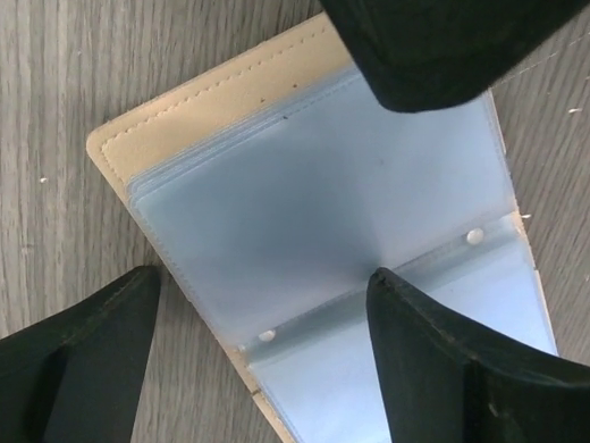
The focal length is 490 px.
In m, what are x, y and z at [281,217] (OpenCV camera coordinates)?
(-0.004, -0.001, 0.139)

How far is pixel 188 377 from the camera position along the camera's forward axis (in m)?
0.167

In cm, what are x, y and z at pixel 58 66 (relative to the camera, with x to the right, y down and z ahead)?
(-6.1, -4.0, 12.2)

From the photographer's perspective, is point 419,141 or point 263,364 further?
point 263,364

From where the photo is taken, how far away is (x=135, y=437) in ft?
0.572

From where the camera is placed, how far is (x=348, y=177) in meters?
0.137

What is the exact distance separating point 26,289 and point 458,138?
13.4cm

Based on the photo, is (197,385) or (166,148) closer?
(166,148)

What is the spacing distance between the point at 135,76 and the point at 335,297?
86mm

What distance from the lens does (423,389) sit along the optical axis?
9.4 centimetres

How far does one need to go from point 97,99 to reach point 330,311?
9.2cm

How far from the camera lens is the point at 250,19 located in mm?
125

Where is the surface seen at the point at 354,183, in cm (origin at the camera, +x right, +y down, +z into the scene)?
(1.6, -1.1, 13.8)

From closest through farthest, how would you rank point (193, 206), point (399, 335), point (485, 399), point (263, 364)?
1. point (485, 399)
2. point (399, 335)
3. point (193, 206)
4. point (263, 364)

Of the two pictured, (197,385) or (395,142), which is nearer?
(395,142)

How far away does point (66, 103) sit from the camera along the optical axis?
126mm

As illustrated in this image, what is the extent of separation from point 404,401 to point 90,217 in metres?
0.097

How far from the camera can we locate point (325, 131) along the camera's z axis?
0.131 meters

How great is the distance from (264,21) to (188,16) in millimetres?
19

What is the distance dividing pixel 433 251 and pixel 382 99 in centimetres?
9.1

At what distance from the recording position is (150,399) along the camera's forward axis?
0.168 m

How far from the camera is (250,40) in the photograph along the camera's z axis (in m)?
0.127

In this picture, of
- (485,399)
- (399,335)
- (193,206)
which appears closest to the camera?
(485,399)
